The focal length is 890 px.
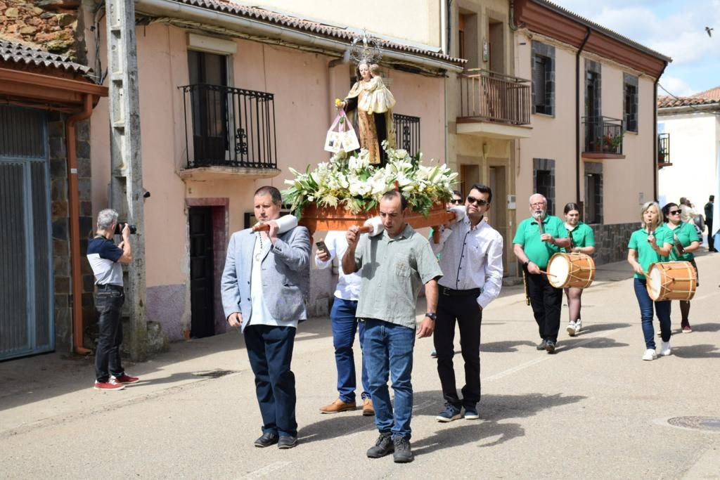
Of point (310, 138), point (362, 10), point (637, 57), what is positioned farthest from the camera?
point (637, 57)

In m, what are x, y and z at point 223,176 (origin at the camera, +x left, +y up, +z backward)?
(1.93, 0.90, -12.52)

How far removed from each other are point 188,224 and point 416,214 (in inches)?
264

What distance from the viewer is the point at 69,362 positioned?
1001 centimetres

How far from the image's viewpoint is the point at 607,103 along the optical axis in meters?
25.8

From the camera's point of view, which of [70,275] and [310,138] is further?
[310,138]

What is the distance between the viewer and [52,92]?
32.0 ft

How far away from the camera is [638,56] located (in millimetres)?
27688

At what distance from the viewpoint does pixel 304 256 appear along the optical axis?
19.7 ft

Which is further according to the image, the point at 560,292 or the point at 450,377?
the point at 560,292

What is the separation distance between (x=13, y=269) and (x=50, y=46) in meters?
2.69

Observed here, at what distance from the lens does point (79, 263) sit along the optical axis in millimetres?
10312

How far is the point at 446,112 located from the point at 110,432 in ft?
42.2

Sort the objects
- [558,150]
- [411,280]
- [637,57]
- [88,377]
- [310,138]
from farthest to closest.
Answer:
[637,57]
[558,150]
[310,138]
[88,377]
[411,280]

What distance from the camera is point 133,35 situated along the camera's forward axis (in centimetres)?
1029

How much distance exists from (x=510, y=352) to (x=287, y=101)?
6.08m

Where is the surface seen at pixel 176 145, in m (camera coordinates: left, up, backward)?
(2.51, 1.29, -12.16)

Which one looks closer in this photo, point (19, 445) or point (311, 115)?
point (19, 445)

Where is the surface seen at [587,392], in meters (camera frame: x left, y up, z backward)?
(-1.98, -1.33, -7.71)

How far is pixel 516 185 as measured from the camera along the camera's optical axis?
2103 centimetres

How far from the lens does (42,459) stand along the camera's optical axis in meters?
6.21

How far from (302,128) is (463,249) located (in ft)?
26.6

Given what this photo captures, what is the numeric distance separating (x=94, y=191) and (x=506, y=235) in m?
11.9
